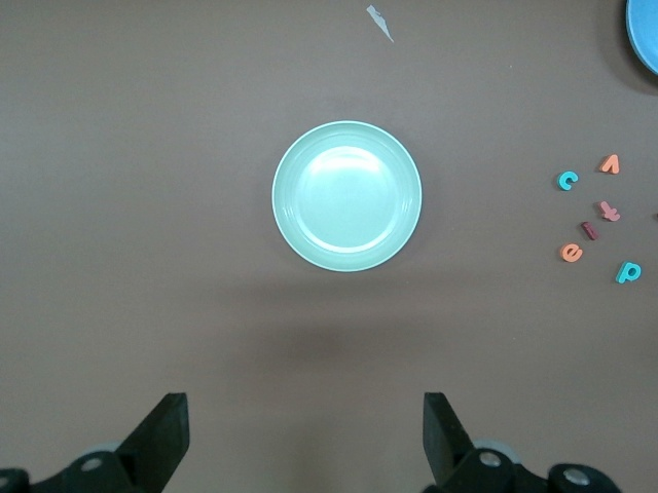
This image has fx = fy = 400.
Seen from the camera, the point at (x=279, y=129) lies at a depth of 538 mm.
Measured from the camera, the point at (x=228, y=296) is 572 mm away.
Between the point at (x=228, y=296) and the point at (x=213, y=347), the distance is 82 mm.
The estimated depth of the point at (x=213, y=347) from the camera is 583 mm.
